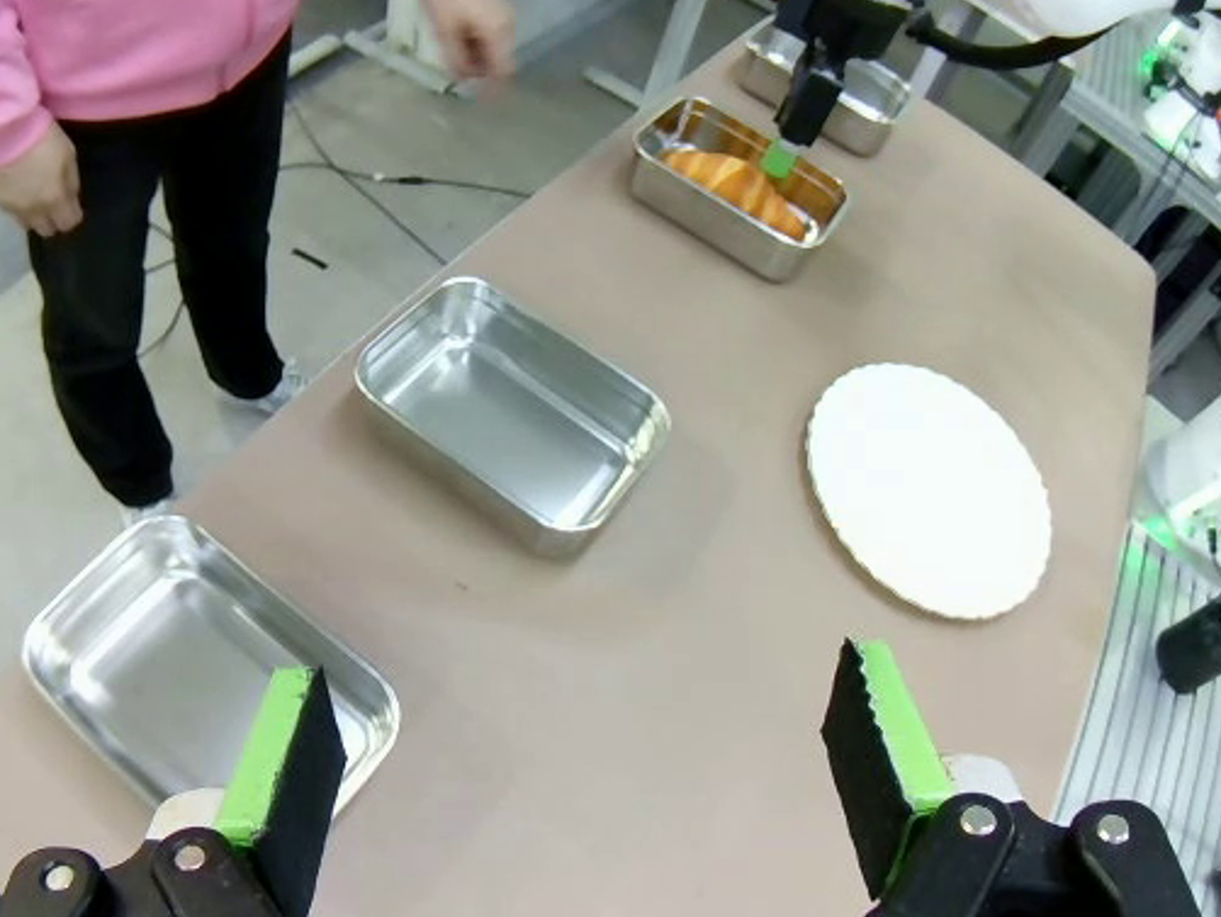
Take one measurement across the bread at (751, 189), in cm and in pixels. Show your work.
Actual size ≈ 12.6 cm
Edge pixels: (685, 149), (806, 222)
Size in pixels = √((806 - 685)² + (222 - 149)²) = 141 px
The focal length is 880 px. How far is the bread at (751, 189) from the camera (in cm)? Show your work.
Depth = focal length × actual size / size in pixels = 880 × 12.6 / 141 = 78.6 cm
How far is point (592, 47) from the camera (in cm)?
246.4
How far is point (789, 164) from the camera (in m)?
0.68
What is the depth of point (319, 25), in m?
2.28
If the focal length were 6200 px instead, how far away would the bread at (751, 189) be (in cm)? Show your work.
Depth = focal length × actual size / size in pixels = 6200 × 12.6 / 141 = 554.0 cm
